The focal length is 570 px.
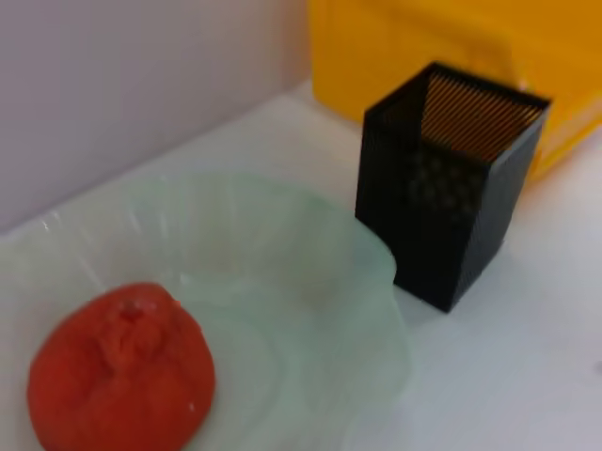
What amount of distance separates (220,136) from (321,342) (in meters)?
0.204

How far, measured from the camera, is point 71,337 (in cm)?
25.3

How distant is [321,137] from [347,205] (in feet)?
0.250

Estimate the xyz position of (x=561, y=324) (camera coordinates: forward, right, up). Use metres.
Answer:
(0.327, 0.150, -0.054)

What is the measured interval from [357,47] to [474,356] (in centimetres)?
24.4

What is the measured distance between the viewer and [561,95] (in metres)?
0.446

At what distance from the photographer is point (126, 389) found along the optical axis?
0.242 metres

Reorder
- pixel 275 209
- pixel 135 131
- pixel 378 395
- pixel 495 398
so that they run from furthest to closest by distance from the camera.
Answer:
pixel 135 131
pixel 275 209
pixel 495 398
pixel 378 395

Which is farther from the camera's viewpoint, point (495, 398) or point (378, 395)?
point (495, 398)

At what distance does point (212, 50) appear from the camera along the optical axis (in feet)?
1.461

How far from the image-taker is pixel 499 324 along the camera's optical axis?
32.7 centimetres

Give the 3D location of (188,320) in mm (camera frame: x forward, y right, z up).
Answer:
(273, -51, -44)

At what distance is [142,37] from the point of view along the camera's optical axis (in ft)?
1.306

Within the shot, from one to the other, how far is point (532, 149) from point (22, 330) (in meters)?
0.280

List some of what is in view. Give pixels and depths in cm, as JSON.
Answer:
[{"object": "fruit plate", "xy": [320, 311], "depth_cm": 32.2}, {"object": "white desk", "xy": [527, 367], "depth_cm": 30.8}, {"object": "orange", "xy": [120, 371], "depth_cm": 24.2}, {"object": "pale wall", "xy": [123, 85], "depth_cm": 40.9}, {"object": "pen holder", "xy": [442, 188], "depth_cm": 29.2}]

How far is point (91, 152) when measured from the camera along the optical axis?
16.61 inches

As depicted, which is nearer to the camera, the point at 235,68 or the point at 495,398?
the point at 495,398

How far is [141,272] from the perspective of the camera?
0.350m
